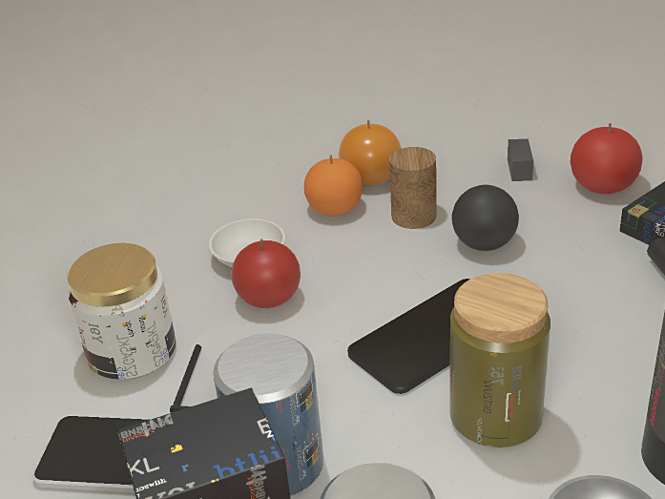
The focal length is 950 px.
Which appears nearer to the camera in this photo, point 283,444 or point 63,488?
point 283,444

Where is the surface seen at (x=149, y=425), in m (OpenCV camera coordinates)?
(-0.113, 0.109, 0.589)

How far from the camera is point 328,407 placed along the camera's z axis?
0.810 m

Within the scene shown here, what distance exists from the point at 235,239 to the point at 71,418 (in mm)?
279

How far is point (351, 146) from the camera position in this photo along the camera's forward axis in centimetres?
105.7

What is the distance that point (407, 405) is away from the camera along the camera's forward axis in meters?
0.806

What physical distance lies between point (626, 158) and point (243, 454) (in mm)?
606

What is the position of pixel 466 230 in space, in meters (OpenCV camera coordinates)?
(0.132, -0.019, 0.945)

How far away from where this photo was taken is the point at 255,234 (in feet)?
3.322

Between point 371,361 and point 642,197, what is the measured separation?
0.351m

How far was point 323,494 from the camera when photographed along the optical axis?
69.2cm

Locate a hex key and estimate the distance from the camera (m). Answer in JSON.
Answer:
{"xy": [185, 381], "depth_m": 0.839}

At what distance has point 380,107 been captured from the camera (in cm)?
124.8

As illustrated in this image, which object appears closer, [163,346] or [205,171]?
[163,346]

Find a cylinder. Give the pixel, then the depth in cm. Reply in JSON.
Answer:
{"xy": [413, 187], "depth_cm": 98.6}

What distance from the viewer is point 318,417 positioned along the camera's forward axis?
72.3 centimetres

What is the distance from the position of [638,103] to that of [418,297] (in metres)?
0.476

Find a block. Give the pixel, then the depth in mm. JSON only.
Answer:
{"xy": [520, 159], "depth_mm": 1066}

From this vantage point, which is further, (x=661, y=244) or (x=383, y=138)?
(x=383, y=138)

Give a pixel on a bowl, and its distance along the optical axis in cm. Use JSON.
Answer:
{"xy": [242, 236], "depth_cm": 101.2}

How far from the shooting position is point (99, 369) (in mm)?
848
